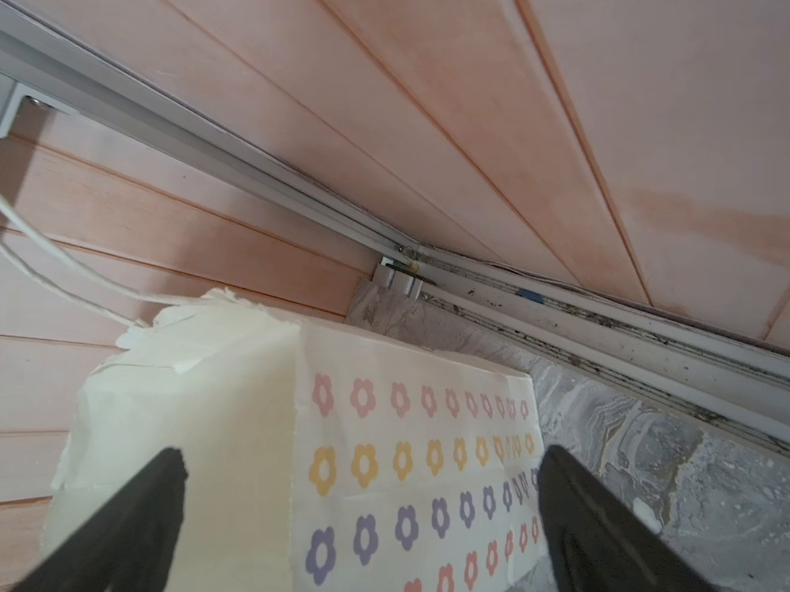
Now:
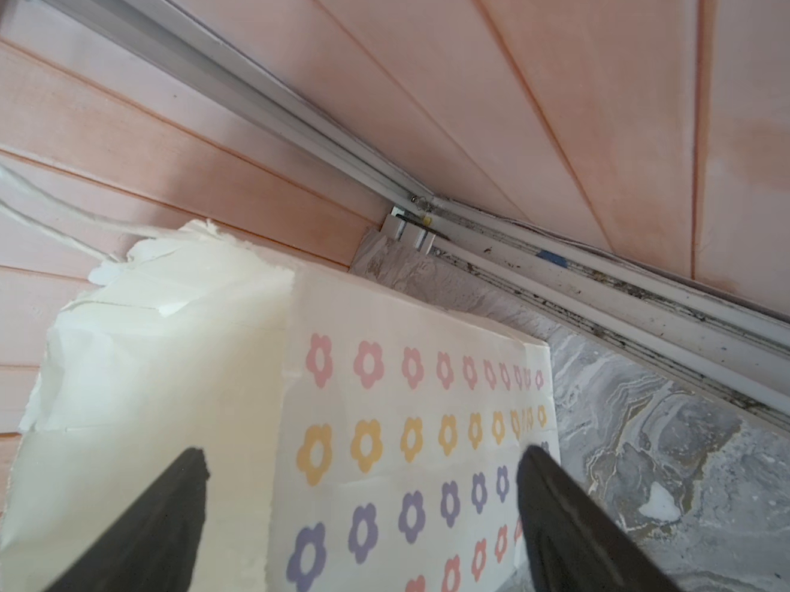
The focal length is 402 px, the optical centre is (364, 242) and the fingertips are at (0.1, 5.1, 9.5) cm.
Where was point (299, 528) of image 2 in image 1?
[313, 530]
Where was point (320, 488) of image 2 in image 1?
[328, 498]
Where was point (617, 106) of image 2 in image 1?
[544, 179]
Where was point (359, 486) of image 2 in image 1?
[359, 499]
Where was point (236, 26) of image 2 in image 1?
[237, 119]
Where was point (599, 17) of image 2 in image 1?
[511, 126]
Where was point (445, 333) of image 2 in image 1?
[428, 369]
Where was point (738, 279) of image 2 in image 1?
[685, 304]
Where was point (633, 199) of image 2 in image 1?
[581, 244]
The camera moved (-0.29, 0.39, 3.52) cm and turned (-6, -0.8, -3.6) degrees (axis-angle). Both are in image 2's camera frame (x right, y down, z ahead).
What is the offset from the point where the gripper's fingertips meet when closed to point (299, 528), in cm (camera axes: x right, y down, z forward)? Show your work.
Match in image 1: (313, 530)
Lens distortion: small
With the camera's turn undone = (313, 530) rotated by (6, 0.8, 3.6) degrees = (306, 467)
Parallax in y = 467 - 528 = -61 px
Pixels from centre = 467 - 242 = 225 px
Depth = (focal length * move down - pixels from centre * move ahead) / parallax = (402 * 0.39 - 225 * 3.52) / (-61) = (156.78 - 792) / (-61) = -635.22 / (-61) = 10.4 cm
Right of the camera ~ -1.7 cm
Down from the camera ~ 6.9 cm
Offset = (right, down, depth) - fingertips = (-1.7, 6.9, 10.4) - (0.1, 5.1, 9.5) = (-1.8, 1.8, 0.9) cm
Between the fingers? no
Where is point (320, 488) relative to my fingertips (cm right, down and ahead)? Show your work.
Match in image 1: (328, 498)
Lens distortion: small, but non-square pixels can throw off triangulation
Estimated depth ~ 10.5 cm
Right of the camera ~ -1.1 cm
Down from the camera ~ 6.0 cm
Offset = (right, down, depth) - fingertips = (-1.1, 6.0, 10.5) - (0.1, 5.1, 9.5) = (-1.2, 0.9, 1.0) cm
Between the fingers? maybe
